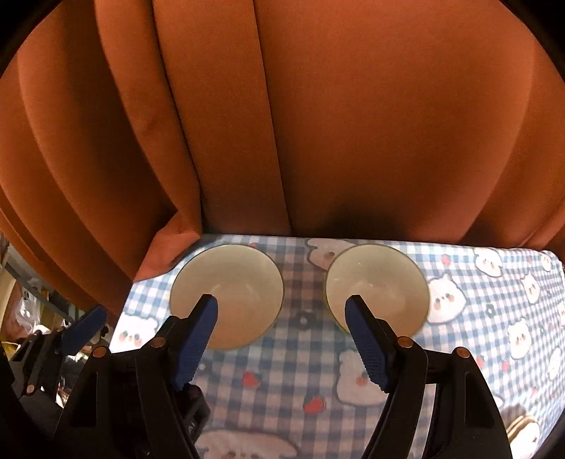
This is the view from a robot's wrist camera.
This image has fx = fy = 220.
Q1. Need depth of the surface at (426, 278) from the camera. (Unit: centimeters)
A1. It's about 29.1cm away.

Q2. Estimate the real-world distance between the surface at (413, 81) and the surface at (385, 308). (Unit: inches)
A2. About 10.3in apart.

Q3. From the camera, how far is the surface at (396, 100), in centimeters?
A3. The camera is 16.2cm from the surface at (396, 100).

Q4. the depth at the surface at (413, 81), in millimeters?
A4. 139mm or so.

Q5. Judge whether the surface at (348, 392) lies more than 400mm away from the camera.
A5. no

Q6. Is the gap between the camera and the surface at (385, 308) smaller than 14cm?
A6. no

